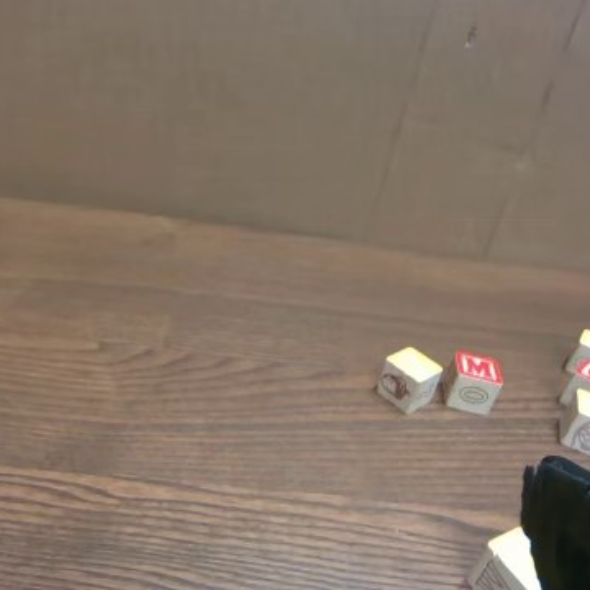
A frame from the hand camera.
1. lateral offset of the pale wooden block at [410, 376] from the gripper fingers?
114mm to the right, more or less.
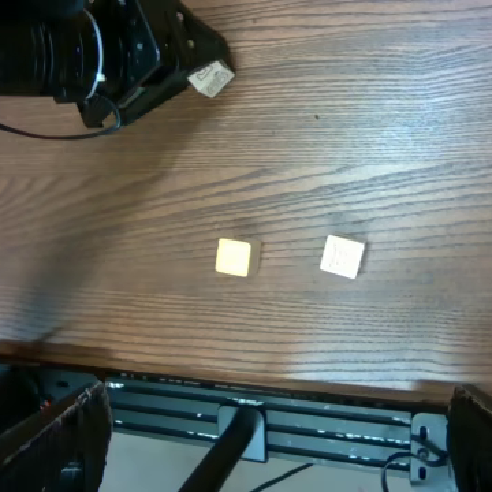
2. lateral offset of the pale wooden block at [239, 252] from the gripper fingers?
33mm to the left, more or less.
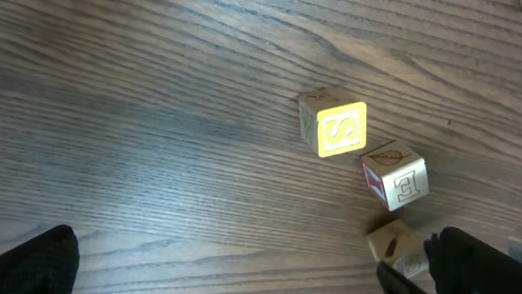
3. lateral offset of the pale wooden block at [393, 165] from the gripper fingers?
93mm to the right, more or less.
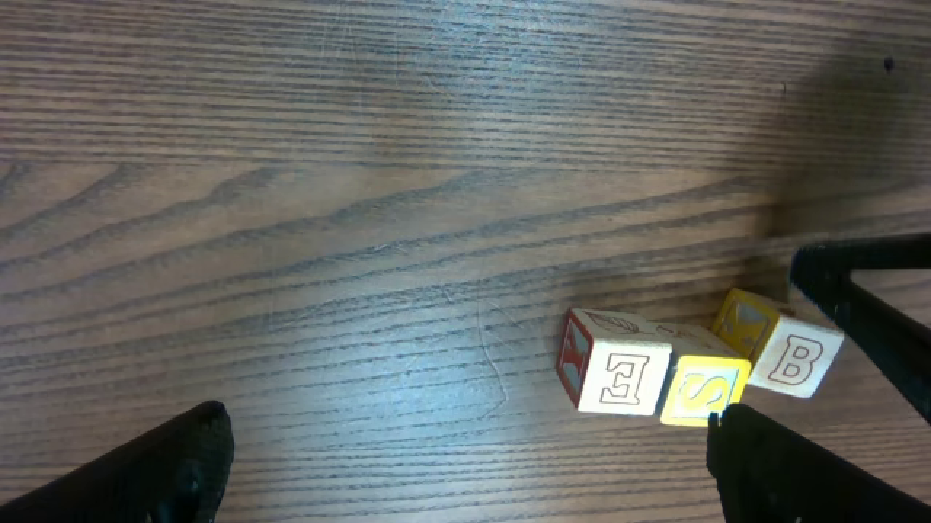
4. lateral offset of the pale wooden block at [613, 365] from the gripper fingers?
53mm to the right, more or less.
